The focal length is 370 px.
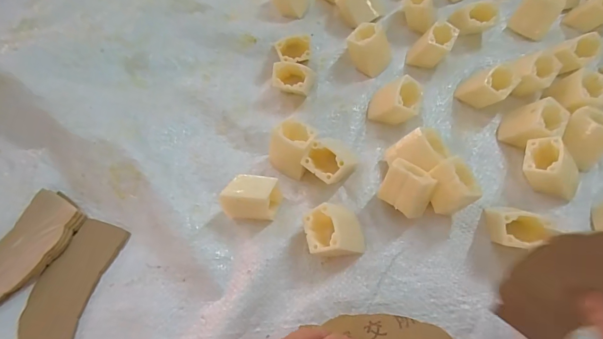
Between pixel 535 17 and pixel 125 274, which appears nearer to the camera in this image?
pixel 125 274

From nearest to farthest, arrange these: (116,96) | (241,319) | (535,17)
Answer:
(241,319), (116,96), (535,17)

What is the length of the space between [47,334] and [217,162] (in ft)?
0.597

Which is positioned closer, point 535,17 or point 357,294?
point 357,294

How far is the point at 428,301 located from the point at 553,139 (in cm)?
16.4

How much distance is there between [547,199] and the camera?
0.307 metres

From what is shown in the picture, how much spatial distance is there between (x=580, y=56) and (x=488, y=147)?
0.122 m

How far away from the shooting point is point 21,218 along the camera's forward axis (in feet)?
1.028

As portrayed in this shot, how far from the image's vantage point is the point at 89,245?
1.017ft

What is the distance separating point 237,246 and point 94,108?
181 millimetres

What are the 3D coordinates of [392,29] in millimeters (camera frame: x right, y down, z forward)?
(101, -155, 412)

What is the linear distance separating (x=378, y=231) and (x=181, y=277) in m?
0.161

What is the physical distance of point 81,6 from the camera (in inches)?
15.64

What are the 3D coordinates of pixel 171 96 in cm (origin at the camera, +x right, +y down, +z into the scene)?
(-12.7, -7.1, 36.6)

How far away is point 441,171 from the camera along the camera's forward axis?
28.3 centimetres

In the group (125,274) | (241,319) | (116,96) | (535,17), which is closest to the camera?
(241,319)

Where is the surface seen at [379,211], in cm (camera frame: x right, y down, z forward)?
(6.5, 3.5, 31.0)

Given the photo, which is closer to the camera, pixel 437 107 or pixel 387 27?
pixel 437 107

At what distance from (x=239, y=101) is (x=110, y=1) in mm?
190

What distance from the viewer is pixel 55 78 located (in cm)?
34.3

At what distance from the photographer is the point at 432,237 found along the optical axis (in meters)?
0.300

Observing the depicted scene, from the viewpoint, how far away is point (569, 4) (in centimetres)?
41.2

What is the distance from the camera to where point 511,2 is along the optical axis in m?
0.423
